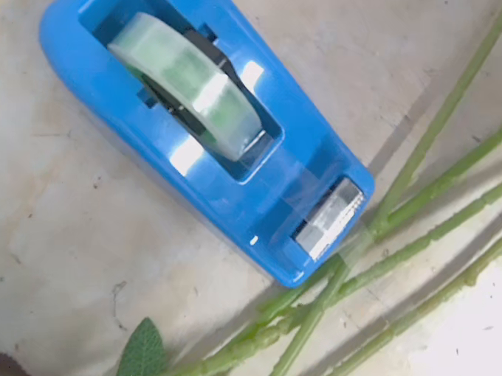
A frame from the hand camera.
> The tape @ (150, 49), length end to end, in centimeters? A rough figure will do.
Somewhere around 5 cm.
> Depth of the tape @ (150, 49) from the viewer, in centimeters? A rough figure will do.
Roughly 14 cm from the viewpoint.
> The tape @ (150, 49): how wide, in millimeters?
Best guess: 15 mm.
